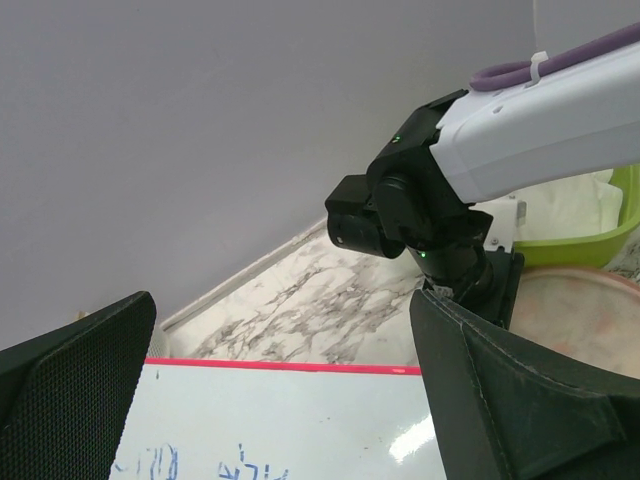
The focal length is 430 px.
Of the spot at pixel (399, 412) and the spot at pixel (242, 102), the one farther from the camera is the spot at pixel (242, 102).
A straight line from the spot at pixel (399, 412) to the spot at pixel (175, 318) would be 49.9 centimetres long.
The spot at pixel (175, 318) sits 70.6 centimetres from the camera.
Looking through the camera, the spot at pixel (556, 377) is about 7.4 centimetres away.
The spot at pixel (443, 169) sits 27.6 centimetres from the camera.
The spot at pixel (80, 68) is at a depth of 51.7 centimetres.
